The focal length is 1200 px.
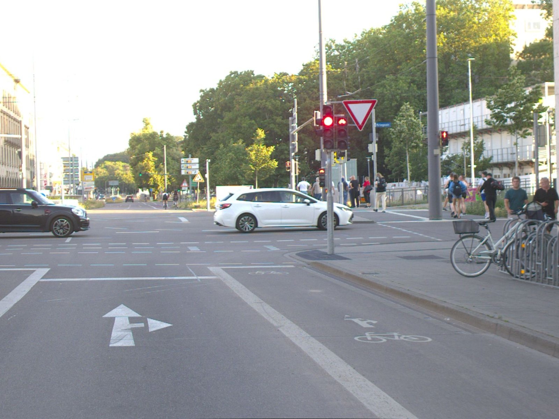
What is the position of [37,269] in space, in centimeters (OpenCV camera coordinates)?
(-498, 123, 2465)

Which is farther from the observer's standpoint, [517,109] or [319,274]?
[517,109]

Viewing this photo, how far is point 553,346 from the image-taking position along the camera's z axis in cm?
1139

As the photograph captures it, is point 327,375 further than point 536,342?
No

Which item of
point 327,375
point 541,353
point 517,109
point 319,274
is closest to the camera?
point 327,375

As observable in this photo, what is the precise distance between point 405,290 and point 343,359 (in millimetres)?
6925

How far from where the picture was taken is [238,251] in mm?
30953

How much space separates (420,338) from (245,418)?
4.69 metres

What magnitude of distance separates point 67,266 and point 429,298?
1132 cm

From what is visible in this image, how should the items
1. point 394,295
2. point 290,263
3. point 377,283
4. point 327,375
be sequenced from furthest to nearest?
point 290,263 > point 377,283 > point 394,295 > point 327,375

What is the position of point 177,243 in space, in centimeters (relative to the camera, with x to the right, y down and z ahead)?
(-294, 97, 3464)

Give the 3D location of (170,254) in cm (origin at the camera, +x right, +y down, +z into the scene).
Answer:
(-273, 110, 2992)

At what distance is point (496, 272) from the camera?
19944 mm

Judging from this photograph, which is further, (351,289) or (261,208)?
(261,208)

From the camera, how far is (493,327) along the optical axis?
1327cm

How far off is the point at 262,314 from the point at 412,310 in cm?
208

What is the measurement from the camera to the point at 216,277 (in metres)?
22.4

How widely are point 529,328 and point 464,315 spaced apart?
1937mm

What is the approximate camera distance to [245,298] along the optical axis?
58.2ft

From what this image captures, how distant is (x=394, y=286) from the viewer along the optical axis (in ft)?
60.8

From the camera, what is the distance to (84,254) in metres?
29.5

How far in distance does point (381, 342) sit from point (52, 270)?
13372 mm

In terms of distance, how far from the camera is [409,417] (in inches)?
326
